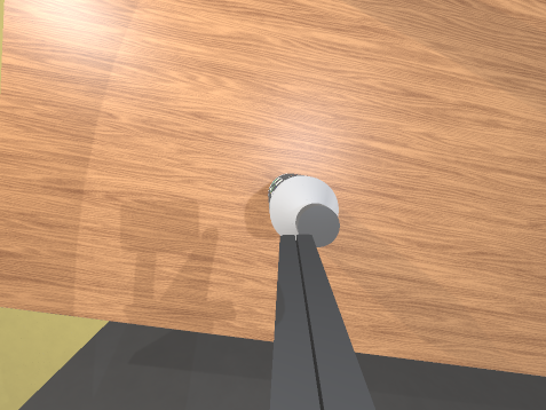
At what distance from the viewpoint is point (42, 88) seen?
34.3 cm

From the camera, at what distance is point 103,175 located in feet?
1.19

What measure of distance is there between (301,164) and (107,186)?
0.29 metres

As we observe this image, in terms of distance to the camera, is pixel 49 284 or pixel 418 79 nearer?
pixel 418 79

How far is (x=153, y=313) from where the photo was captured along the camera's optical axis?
1.309 ft

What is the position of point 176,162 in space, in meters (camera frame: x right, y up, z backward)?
(-0.144, 0.066, -0.364)

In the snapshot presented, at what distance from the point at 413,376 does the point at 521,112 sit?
772 millimetres

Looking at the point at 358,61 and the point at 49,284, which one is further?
the point at 49,284

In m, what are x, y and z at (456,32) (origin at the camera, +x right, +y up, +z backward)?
(0.273, 0.258, -0.347)

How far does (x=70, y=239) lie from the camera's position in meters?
0.38

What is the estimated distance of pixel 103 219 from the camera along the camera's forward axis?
0.37 m

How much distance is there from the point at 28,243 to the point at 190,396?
467 mm

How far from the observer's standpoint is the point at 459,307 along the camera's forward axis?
0.41 meters

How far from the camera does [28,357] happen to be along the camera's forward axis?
1.34m

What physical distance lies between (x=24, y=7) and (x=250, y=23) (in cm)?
30.3

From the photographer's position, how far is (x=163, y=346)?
703 mm
